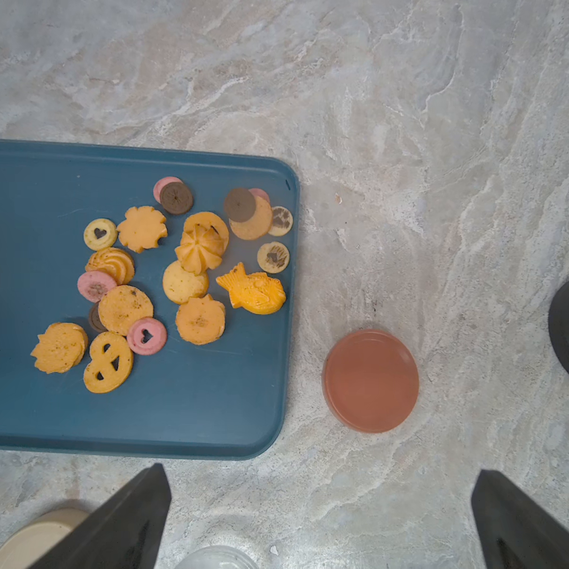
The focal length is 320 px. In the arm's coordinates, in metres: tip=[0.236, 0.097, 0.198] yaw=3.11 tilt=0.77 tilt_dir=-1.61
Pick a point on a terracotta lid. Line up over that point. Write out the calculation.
Terracotta lid: at (369, 368)
Going straight down, the gripper lands at: (319, 436)
Gap right in the picture ≈ 0.043 m
Gap up in the picture ≈ 0.052 m
Picture right, in the arm's axes = (cos(yaw), sin(yaw)) = (cos(3.11), sin(3.11)) = (-1.000, 0.032)
Picture up, in the arm's axes = (-sin(yaw), cos(yaw)) = (-0.032, -1.000)
Move = gap right * picture right + gap up * picture up = 0.043 * (-1.000, 0.032) + 0.052 * (-0.032, -1.000) = (-0.045, -0.051) m
New position = tip + move = (0.236, 0.097) + (-0.045, -0.051) = (0.191, 0.046) m
Length of the move = sqrt((-0.045)^2 + (-0.051)^2) = 0.068 m
Lined up already (within 0.02 m)? 0.068 >= 0.02, so no
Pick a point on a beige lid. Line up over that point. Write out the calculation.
Beige lid: at (34, 540)
Going straight down, the gripper lands at: (319, 436)
Gap right in the picture ≈ -0.224 m
Gap up in the picture ≈ -0.072 m
Picture right, in the arm's axes = (cos(yaw), sin(yaw)) = (cos(3.11), sin(3.11)) = (-1.000, 0.032)
Picture up, in the arm's axes = (-sin(yaw), cos(yaw)) = (-0.032, -1.000)
Move = gap right * picture right + gap up * picture up = -0.224 * (-1.000, 0.032) + (-0.072) * (-0.032, -1.000) = (0.226, 0.065) m
New position = tip + move = (0.236, 0.097) + (0.226, 0.065) = (0.462, 0.162) m
Length of the move = sqrt(0.226^2 + 0.065^2) = 0.235 m
Lined up already (within 0.02 m)? 0.235 >= 0.02, so no
